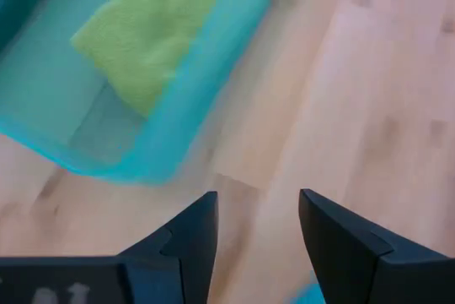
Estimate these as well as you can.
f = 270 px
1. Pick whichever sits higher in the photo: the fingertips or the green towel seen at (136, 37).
the green towel seen at (136, 37)
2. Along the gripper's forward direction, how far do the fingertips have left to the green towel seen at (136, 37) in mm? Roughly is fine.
113
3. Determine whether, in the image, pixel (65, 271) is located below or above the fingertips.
below
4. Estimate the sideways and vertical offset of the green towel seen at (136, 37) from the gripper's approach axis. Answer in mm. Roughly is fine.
left 78 / up 68
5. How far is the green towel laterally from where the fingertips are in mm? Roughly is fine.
left 78
